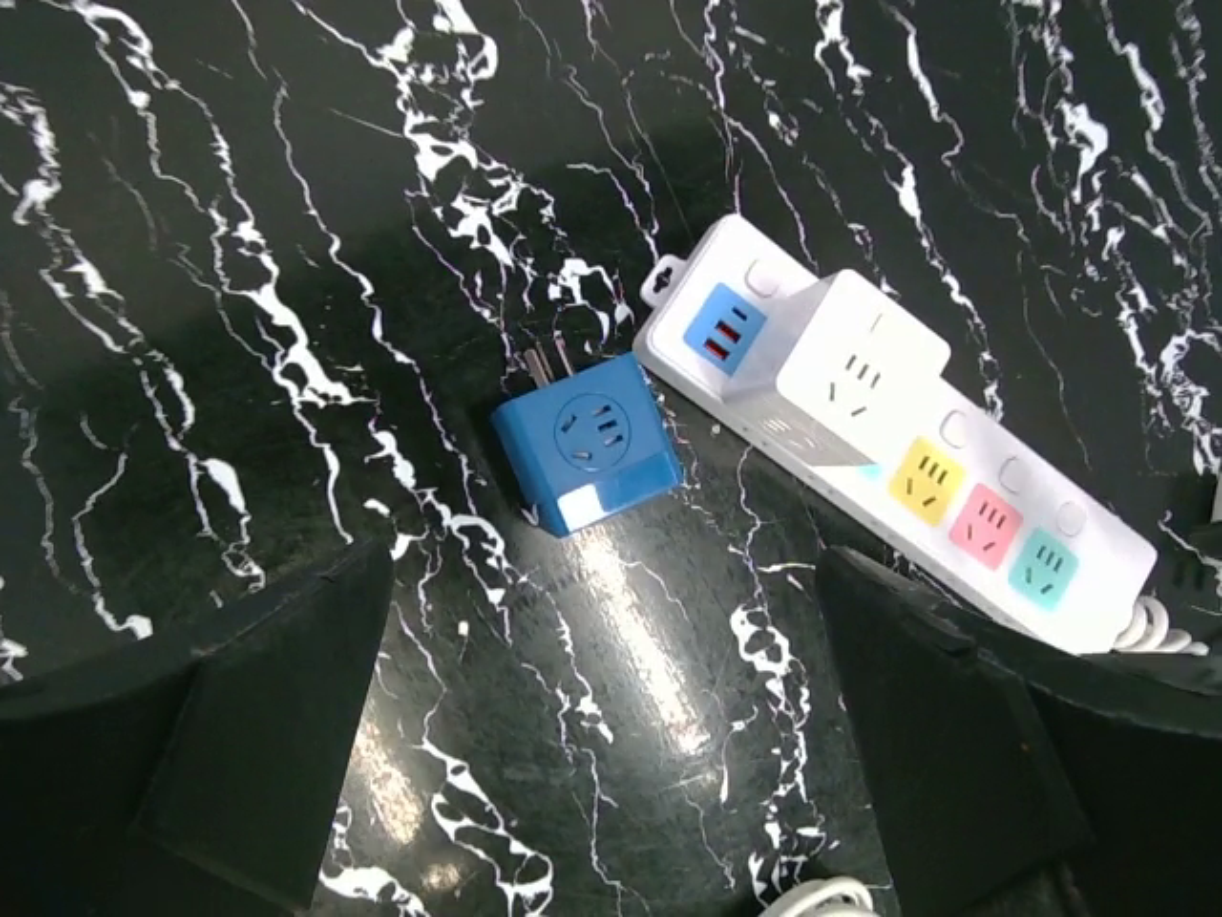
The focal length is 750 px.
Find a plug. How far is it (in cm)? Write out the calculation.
Pixel: (583, 438)
Endpoints: (510, 458), (651, 399)
Size in pixels = √((651 - 510)² + (458 - 399)²) = 153 px
True size ≈ 6.2 cm
Depth = focal length × true size / size in pixels = 750 × 6.2 / 153 = 30.4 cm
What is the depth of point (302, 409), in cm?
32.9
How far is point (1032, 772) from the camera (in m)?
0.077
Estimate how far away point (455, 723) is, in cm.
34.3
